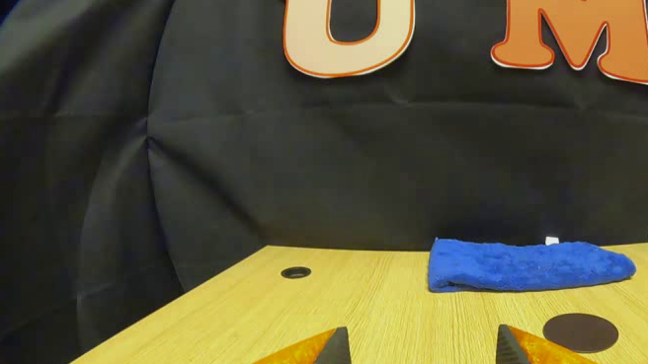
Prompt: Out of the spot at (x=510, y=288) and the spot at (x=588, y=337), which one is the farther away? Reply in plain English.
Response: The spot at (x=510, y=288) is deeper.

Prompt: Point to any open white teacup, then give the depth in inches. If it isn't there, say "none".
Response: none

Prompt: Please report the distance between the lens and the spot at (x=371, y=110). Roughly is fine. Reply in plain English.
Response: The camera is 23 inches from the spot at (x=371, y=110).

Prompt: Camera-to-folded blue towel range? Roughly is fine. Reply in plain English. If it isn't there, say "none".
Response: I'd estimate 16 inches.

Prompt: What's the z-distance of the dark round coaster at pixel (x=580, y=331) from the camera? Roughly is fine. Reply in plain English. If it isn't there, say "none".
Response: It's 9 inches away.

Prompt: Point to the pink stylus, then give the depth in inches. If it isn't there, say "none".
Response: none

